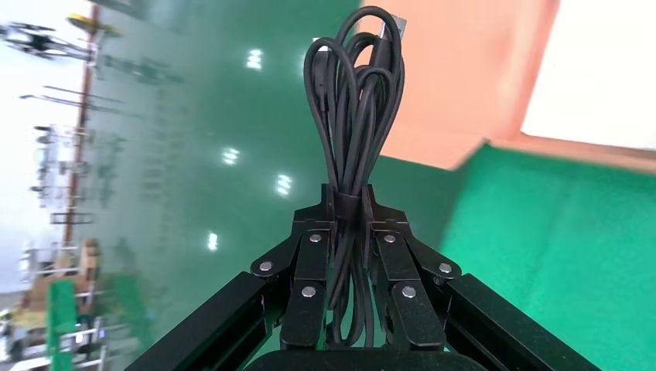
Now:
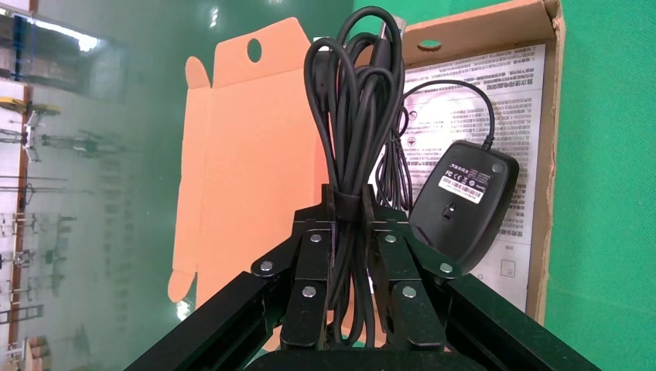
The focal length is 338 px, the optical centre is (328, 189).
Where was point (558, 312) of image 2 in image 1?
out of view
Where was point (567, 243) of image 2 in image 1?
out of view
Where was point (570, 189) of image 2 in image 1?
out of view
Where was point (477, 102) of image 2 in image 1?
out of view
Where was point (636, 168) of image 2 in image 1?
out of view
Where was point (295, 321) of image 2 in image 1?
on the gripper
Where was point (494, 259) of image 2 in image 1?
out of view
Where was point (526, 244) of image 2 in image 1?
out of view
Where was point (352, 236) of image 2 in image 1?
moved
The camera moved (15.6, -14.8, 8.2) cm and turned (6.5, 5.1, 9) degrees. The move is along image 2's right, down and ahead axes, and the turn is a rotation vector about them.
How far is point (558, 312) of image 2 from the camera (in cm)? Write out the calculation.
Same point in image 1: out of view, so can't triangulate
Depth by eye ≈ 20.9 cm
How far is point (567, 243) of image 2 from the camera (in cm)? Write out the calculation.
Same point in image 1: out of view, so can't triangulate
Depth by eye ≈ 20.6 cm
